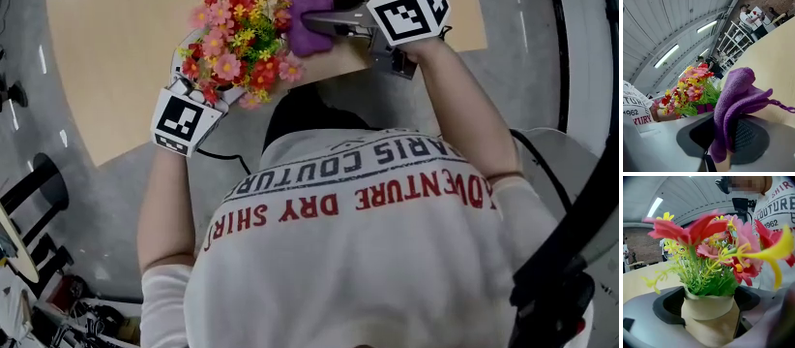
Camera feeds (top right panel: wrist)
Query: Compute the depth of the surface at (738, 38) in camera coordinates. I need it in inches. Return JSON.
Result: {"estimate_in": 125.7}
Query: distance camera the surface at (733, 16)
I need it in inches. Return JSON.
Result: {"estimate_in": 102.6}
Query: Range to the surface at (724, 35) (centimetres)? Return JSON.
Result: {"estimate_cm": 397.3}
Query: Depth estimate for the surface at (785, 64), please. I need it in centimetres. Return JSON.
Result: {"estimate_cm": 12.6}
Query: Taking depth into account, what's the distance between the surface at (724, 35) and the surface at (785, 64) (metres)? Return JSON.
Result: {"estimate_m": 5.209}
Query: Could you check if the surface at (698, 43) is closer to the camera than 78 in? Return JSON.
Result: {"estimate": false}
